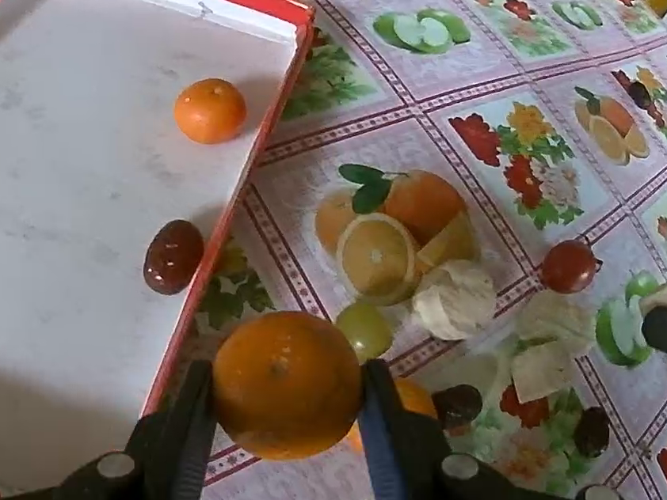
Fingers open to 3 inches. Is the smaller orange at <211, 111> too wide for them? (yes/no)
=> No.
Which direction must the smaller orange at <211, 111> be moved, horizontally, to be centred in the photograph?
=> Right.
